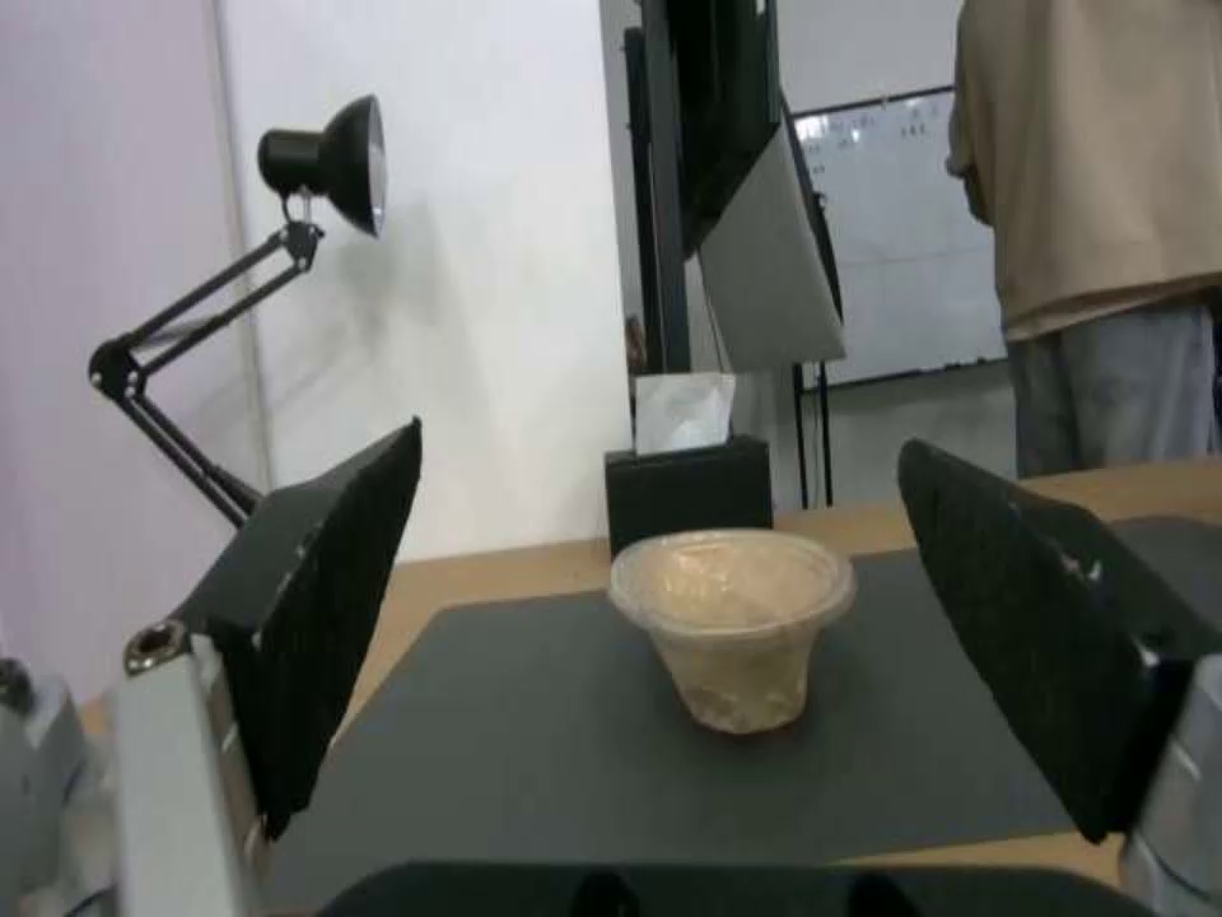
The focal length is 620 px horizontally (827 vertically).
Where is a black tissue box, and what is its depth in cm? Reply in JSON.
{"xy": [714, 485], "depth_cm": 73.8}
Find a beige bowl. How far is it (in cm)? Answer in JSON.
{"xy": [732, 606], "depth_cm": 45.3}
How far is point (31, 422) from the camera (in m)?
0.88
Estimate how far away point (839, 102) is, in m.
2.83
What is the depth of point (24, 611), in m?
0.90
